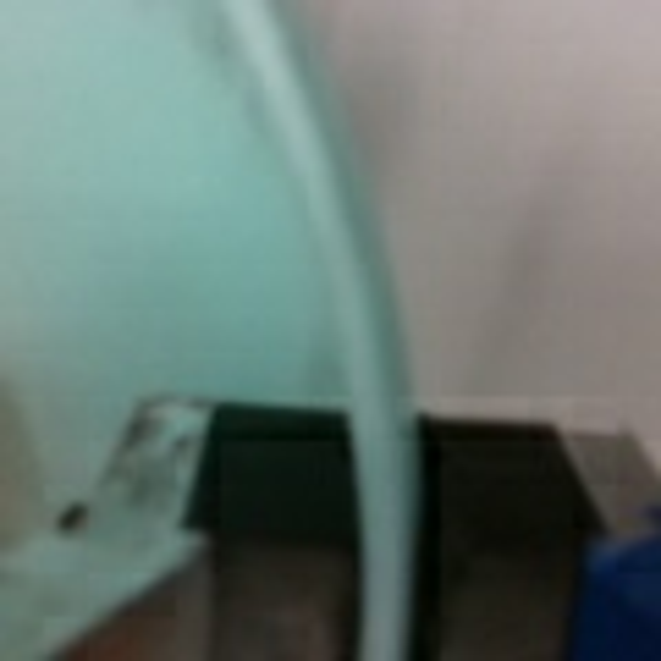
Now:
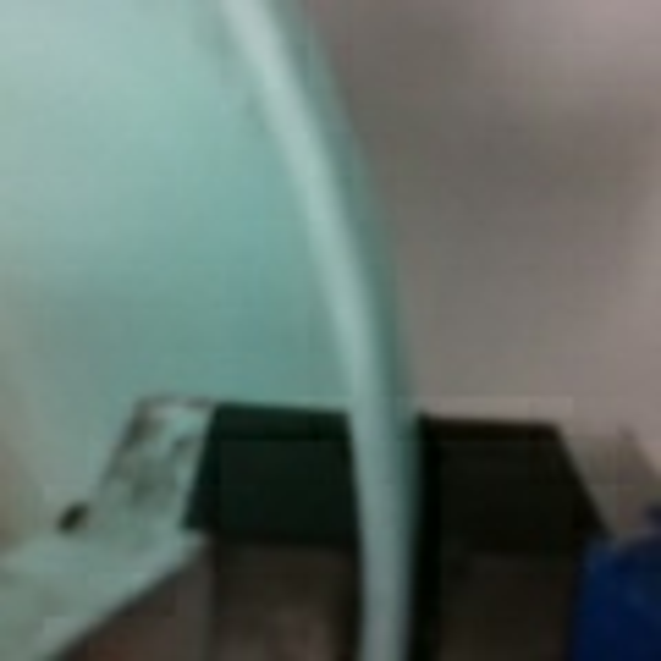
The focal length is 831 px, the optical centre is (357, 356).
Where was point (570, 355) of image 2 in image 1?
out of view
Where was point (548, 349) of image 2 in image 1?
out of view
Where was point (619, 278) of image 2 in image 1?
out of view
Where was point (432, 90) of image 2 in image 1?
out of view
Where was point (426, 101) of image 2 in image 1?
out of view
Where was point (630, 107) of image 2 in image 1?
out of view
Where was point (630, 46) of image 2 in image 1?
out of view
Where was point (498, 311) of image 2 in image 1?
out of view
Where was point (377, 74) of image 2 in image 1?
out of view
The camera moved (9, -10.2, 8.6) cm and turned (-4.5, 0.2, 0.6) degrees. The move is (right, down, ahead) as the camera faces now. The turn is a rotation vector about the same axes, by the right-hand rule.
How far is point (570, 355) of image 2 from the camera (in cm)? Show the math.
In image 1: out of view, so can't triangulate
Estimated depth: about 17.2 cm
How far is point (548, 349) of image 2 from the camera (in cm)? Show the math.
In image 1: out of view, so can't triangulate
Estimated depth: about 17.2 cm
